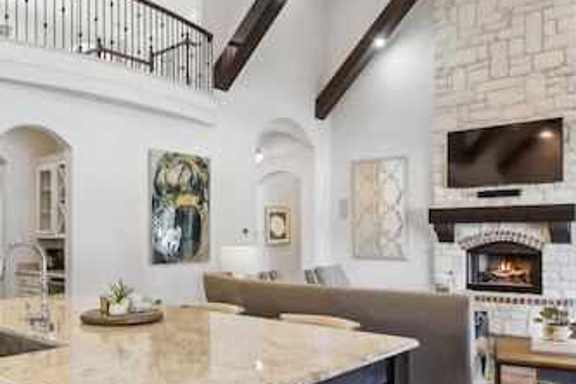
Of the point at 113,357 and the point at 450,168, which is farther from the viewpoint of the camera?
the point at 450,168

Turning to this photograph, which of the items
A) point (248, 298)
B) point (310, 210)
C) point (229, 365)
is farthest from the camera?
point (310, 210)

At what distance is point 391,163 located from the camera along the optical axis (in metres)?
8.96

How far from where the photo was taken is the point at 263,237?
11346 mm

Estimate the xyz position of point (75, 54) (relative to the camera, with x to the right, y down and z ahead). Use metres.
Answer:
(-2.26, -1.46, 5.50)

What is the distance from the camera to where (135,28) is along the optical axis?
10.3 m

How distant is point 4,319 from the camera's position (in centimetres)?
241

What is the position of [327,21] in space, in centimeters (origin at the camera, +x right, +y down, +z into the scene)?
(63, -298, 986)

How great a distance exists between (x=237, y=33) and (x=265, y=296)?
419 cm

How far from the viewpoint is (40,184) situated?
758 cm

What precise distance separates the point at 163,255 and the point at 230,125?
2.23 meters

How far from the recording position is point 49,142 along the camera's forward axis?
7699mm

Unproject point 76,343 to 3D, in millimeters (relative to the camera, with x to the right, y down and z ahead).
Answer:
(-818, 586, 1950)

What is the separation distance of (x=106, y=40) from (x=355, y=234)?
6040 millimetres

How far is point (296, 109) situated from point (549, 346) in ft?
19.8

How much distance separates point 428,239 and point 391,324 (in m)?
5.01

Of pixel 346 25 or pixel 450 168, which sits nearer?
pixel 450 168

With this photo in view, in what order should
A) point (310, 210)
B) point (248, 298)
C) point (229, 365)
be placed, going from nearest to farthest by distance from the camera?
1. point (229, 365)
2. point (248, 298)
3. point (310, 210)

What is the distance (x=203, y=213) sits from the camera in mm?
7293

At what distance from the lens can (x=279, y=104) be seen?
340 inches

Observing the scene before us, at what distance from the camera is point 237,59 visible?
7.30 m

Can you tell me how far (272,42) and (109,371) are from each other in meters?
7.53
